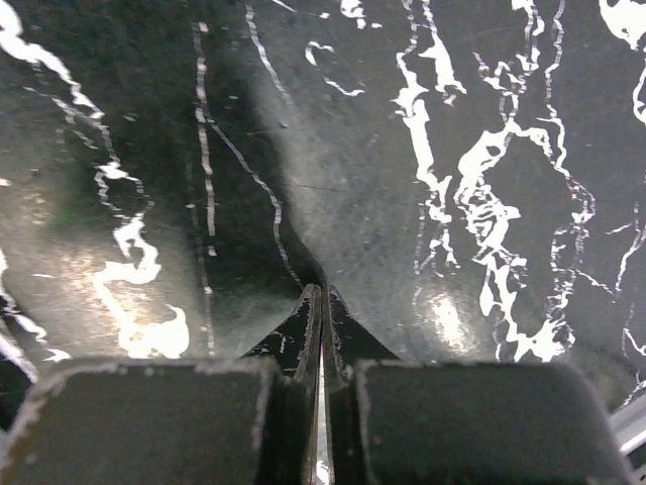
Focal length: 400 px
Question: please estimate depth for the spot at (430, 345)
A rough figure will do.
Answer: Somewhere near 7 inches.

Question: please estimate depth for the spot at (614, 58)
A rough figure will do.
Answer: Somewhere near 6 inches.

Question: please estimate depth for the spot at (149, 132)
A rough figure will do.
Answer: Somewhere near 5 inches.

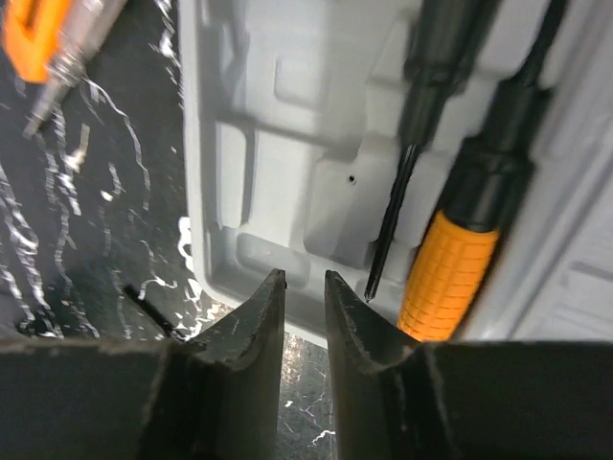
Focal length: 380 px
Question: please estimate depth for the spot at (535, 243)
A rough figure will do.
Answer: Somewhere near 4 inches.

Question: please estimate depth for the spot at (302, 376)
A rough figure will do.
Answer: Somewhere near 8 inches.

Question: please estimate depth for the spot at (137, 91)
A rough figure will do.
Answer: Somewhere near 7 inches.

